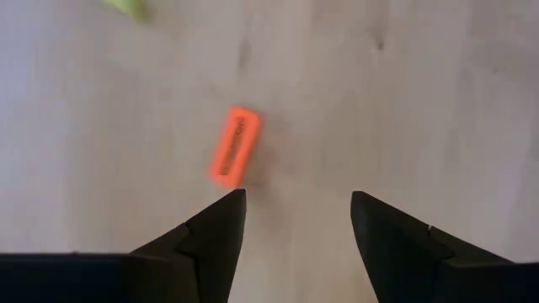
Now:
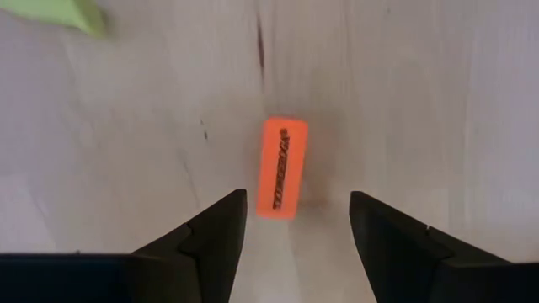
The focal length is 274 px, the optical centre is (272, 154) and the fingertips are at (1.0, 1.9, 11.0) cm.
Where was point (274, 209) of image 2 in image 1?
[221, 175]
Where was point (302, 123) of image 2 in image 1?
[256, 116]
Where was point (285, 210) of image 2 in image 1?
[230, 178]
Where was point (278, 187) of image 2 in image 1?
[228, 159]
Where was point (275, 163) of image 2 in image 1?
[228, 140]
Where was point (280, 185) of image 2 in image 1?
[230, 158]
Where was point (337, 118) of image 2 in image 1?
[286, 120]
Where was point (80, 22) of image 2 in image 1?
[127, 10]
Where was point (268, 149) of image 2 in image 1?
[226, 129]
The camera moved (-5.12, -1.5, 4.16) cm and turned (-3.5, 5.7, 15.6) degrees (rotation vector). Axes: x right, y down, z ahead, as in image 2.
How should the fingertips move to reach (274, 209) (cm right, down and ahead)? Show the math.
Same point in image 1: (221, 175)
Lens distortion: small
With the camera's turn undone = (221, 175) rotated by (3.5, -5.7, -15.6) degrees = (198, 176)
Disparity in x = 198 − 274 = -76 px
Pixels from centre = 198 − 272 = -74 px
Depth = (focal length × move right − pixels from centre × move ahead) / disparity = (274 × (-5.12) − (-74) × 4.16) / (-76) = (-1402.88 − (-307.84)) / (-76) = -1095.04 / (-76) = 14.4 cm
Right of the camera = (x − centre x) × depth / focal length = (274 − 272) × 14.4 / 274 = 0.1 cm
Down from the camera = (y − centre y) × depth / focal length = (209 − 154) × 14.4 / 274 = 2.9 cm
From the fingertips = (right, down, depth) − fingertips = (0.1, 2.9, 14.4) − (1.0, 1.9, 11.0) = (-0.9, 1.0, 3.4) cm
Between the fingers? no
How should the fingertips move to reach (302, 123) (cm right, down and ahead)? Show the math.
Same point in image 1: (256, 116)
Lens distortion: small
With the camera's turn undone = (256, 116) rotated by (3.5, -5.7, -15.6) degrees = (216, 108)
Disparity in x = 216 − 302 = -86 px
Pixels from centre = 216 − 272 = -56 px
Depth = (focal length × move right − pixels from centre × move ahead) / disparity = (274 × (-5.12) − (-56) × 4.16) / (-86) = (-1402.88 − (-232.96)) / (-86) = -1169.92 / (-86) = 13.6 cm
Right of the camera = (x − centre x) × depth / focal length = (302 − 272) × 13.6 / 274 = 1.5 cm
Down from the camera = (y − centre y) × depth / focal length = (123 − 154) × 13.6 / 274 = -1.5 cm
From the fingertips = (right, down, depth) − fingertips = (1.5, -1.5, 13.6) − (1.0, 1.9, 11.0) = (0.5, -3.4, 2.6) cm
Between the fingers? no
